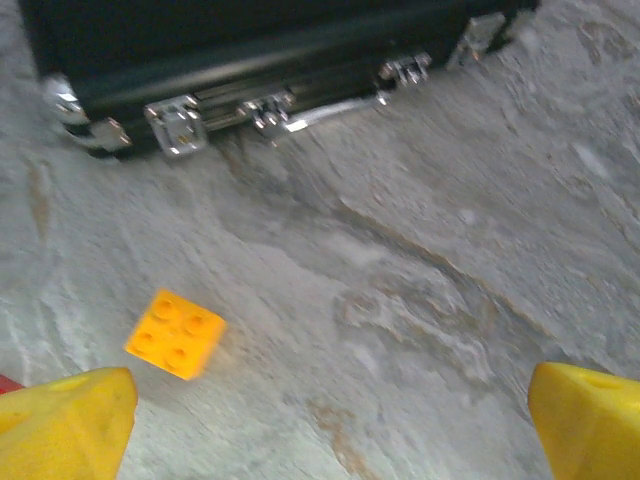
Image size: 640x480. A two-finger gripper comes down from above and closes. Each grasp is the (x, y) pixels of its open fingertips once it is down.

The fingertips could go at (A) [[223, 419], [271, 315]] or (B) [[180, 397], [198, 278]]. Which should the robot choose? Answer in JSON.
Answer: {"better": "B", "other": "misses"}

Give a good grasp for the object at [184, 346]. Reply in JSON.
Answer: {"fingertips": [[139, 314], [233, 358]]}

